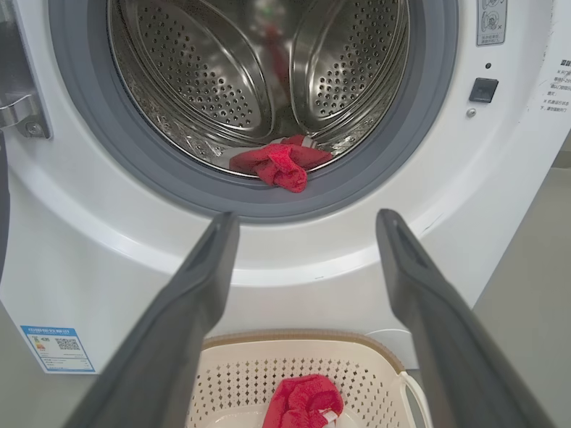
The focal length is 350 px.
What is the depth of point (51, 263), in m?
0.38
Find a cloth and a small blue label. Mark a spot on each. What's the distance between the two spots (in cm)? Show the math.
Cloth: pixel (304, 408), depth ~ 47.4 cm
Small blue label: pixel (56, 346), depth ~ 45.9 cm
Offset across the image ~ 34.2 cm
Depth offset = 47.4 - 45.9 = 1.5 cm
Straight-line distance = sqrt(offset across the image**2 + depth offset**2) = sqrt(34.2**2 + 1.5**2) = 34.2 cm
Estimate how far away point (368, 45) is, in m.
0.61
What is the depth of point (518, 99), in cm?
32.3
